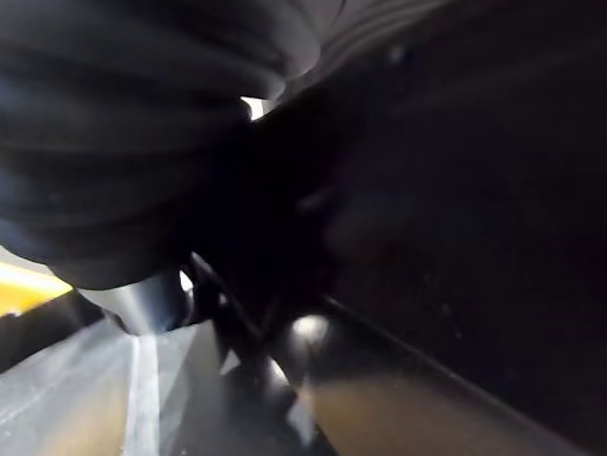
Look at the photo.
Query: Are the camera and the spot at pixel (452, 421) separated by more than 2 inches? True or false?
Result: true
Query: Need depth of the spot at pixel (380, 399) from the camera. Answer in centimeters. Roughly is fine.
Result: 8 centimeters
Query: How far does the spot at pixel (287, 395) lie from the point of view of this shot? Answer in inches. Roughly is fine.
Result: 3 inches
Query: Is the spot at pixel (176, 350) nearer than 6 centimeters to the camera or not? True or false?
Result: false
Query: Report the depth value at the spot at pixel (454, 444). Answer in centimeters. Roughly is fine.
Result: 8 centimeters
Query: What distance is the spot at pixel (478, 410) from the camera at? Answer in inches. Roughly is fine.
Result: 3 inches
